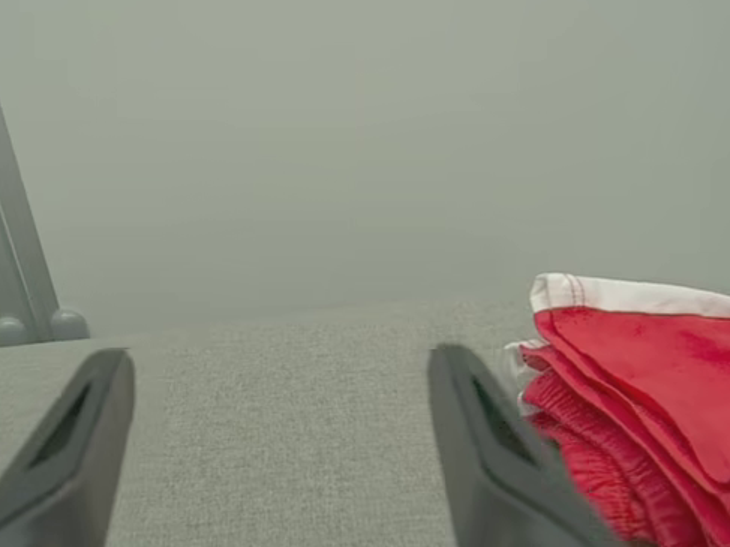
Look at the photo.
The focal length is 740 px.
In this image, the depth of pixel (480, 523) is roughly 0.091 m.
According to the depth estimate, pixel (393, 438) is 0.346 m from the camera.
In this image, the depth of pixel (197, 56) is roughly 0.702 m.
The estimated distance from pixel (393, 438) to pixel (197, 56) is 0.487 m.
